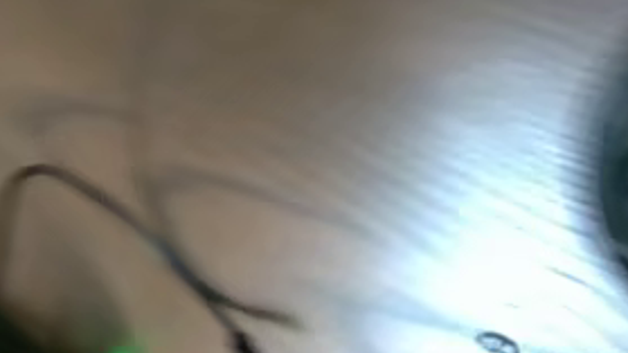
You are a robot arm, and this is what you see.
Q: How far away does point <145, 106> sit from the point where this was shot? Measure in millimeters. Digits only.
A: 342
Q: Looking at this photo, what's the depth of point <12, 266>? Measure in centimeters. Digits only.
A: 44.7
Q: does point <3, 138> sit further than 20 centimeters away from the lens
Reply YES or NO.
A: YES
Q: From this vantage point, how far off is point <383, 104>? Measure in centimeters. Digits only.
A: 27.9
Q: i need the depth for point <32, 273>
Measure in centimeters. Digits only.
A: 43.8
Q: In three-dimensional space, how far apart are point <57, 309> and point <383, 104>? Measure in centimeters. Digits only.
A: 26.4
